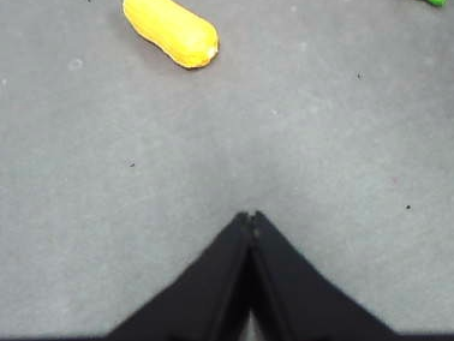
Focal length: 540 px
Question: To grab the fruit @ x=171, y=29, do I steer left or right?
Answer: left

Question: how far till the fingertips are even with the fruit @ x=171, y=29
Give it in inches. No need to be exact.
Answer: 16

